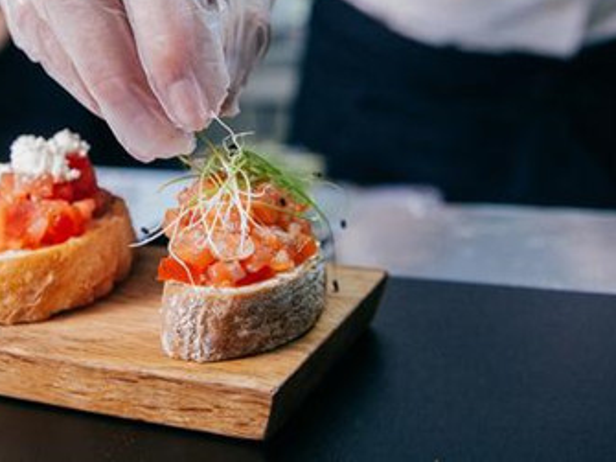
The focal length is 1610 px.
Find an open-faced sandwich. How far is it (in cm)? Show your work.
Location: (239, 260)
Edges: (227, 358), (252, 151)
Apparent size = sqrt((252 - 227)**2 + (358 - 151)**2) = 209 px
Real size ~ 8.1 cm
Depth = focal length * real size / apparent size = 1610 * 8.1 / 209 = 62.4 cm
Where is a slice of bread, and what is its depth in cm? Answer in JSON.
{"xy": [41, 273], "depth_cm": 65.2}
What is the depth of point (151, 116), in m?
0.632
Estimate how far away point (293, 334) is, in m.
0.615
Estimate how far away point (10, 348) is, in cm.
61.9
